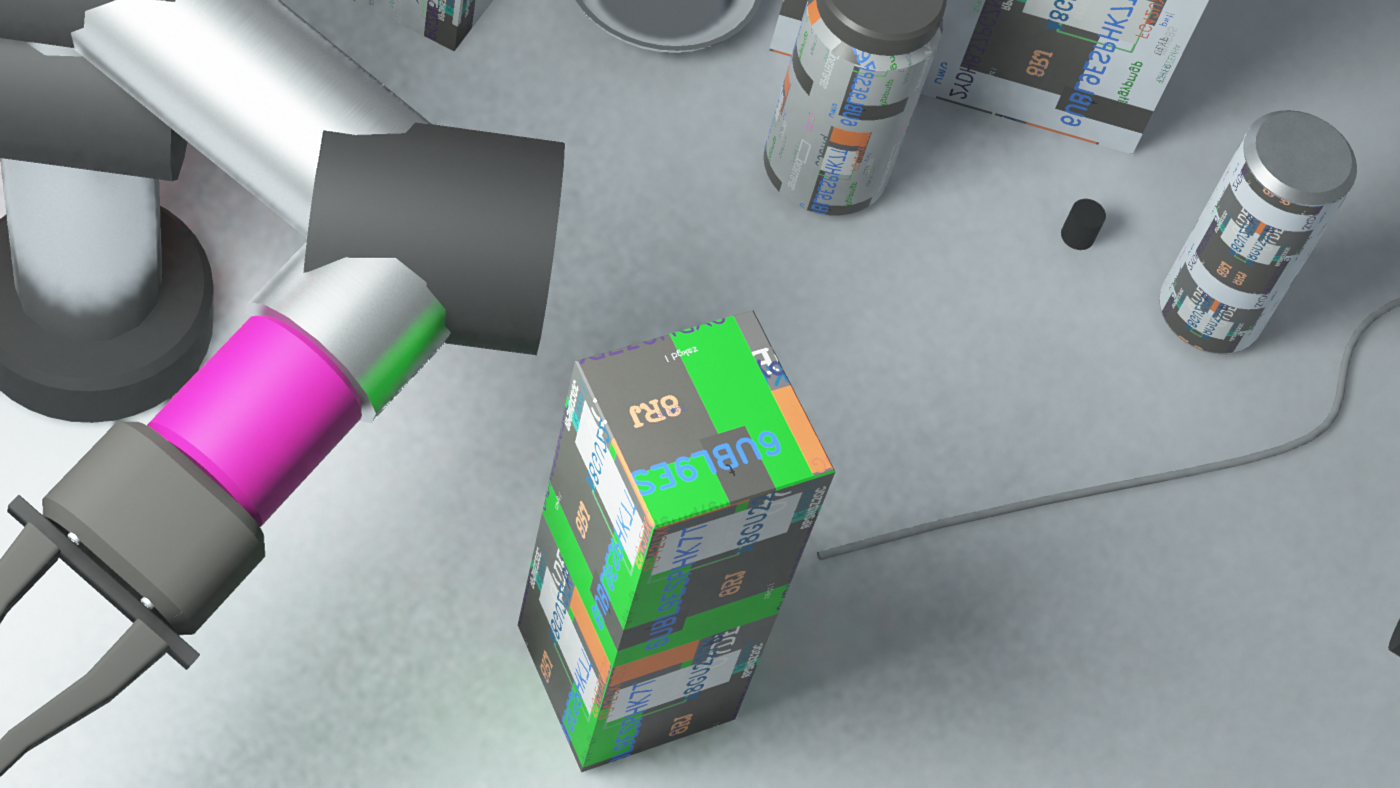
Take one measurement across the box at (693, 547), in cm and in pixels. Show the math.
Physical size ≈ 10.7 cm
Edge pixels: (542, 514), (795, 569)
Apparent size = √((795 − 542)² + (569 − 514)²) = 259 px
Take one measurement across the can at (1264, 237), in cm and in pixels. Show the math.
Physical size ≈ 5.2 cm
Edge pixels: (1207, 203), (1304, 261)
Apparent size = √((1304 − 1207)² + (261 − 203)²) = 113 px
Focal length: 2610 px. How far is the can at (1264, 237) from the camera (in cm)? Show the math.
Distance = focal length × physical size / apparent size = 2610 × 5.2 / 113 = 120.1 cm
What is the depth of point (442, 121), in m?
1.278
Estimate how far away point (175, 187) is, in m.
1.234
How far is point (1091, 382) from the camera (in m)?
1.258
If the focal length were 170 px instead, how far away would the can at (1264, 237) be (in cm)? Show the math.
Distance = focal length × physical size / apparent size = 170 × 5.2 / 113 = 7.8 cm
